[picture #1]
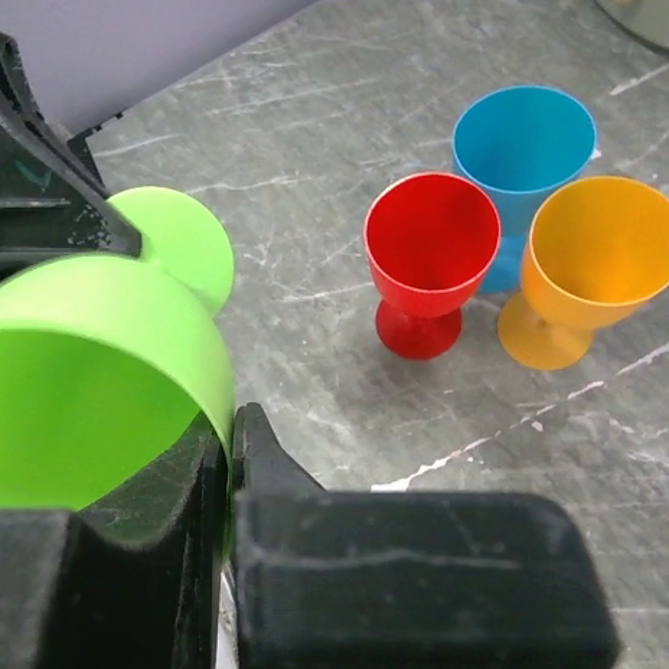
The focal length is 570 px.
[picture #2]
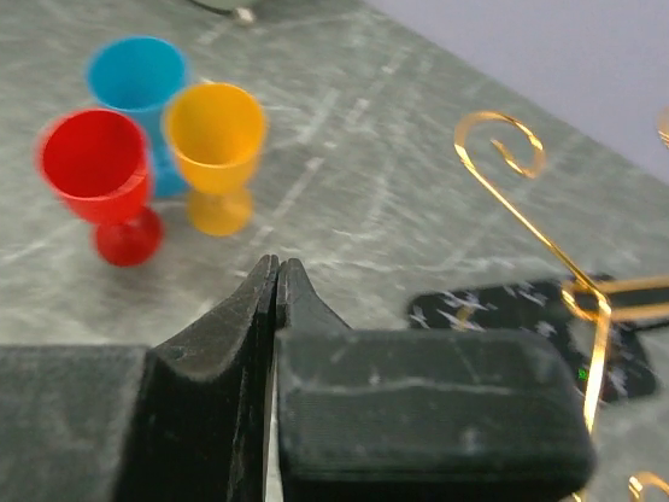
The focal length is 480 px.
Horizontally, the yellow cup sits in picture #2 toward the left.
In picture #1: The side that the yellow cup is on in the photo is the right.
